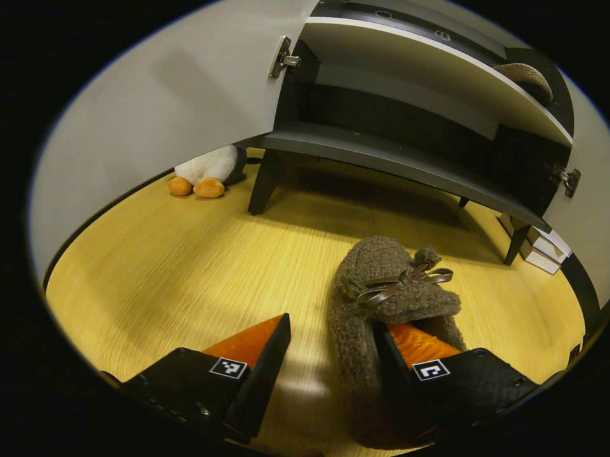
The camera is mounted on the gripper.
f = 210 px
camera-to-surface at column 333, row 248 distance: 249 mm
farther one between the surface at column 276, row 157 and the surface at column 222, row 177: the surface at column 222, row 177
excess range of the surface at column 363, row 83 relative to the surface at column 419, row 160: 69 mm
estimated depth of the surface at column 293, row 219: 291 mm
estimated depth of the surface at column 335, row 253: 241 mm
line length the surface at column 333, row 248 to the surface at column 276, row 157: 156 mm
